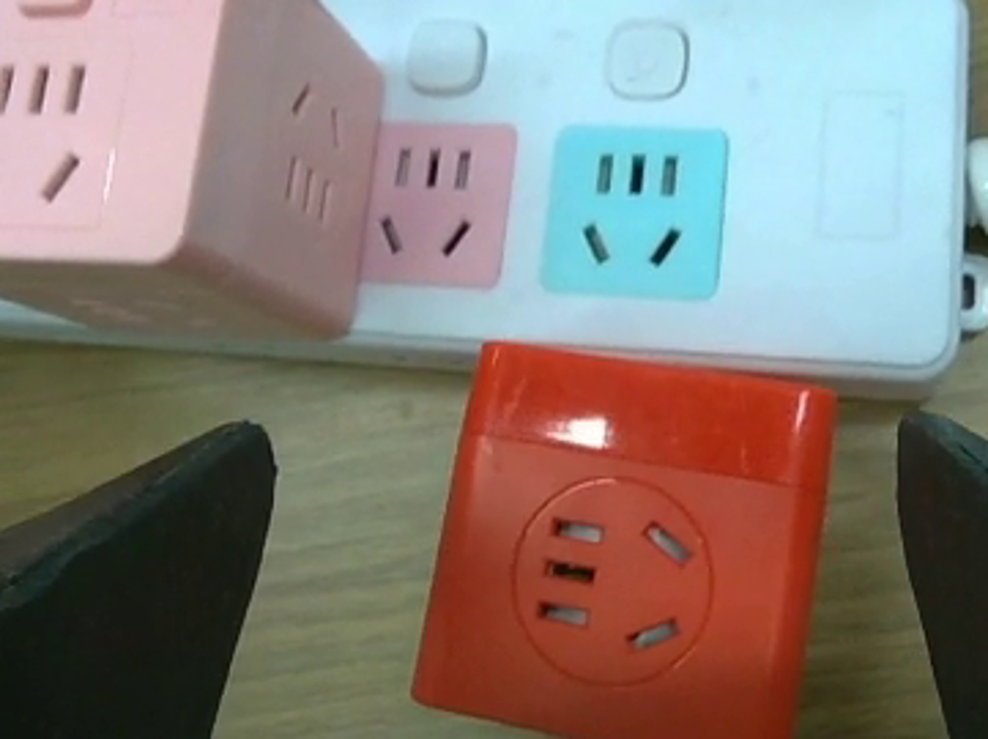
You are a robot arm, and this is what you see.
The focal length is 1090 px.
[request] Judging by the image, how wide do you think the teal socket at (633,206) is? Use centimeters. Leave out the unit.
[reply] 3.4
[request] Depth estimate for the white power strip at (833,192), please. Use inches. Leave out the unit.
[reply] 8.0
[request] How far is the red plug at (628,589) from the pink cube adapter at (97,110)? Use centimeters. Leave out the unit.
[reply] 10.9
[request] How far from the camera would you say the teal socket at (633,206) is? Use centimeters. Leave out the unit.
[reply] 20.9
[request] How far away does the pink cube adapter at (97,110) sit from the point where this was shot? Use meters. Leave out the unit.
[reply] 0.163
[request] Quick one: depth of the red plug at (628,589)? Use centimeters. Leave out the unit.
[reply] 16.4
